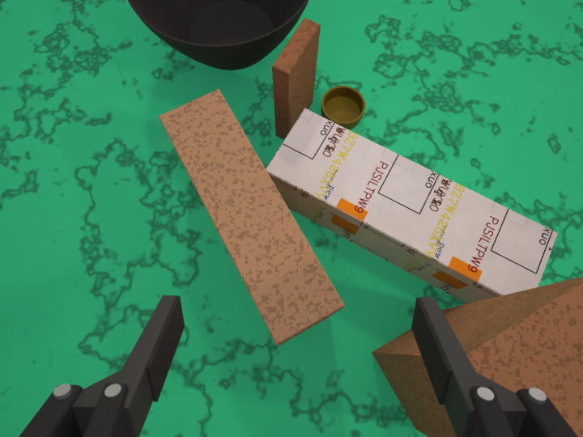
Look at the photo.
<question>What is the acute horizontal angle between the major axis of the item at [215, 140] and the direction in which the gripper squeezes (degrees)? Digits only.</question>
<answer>61</answer>
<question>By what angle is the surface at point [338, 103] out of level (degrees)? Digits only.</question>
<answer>0</answer>
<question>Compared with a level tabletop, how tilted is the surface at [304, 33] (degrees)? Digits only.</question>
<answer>0</answer>
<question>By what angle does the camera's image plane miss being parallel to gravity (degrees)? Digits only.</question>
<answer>72</answer>
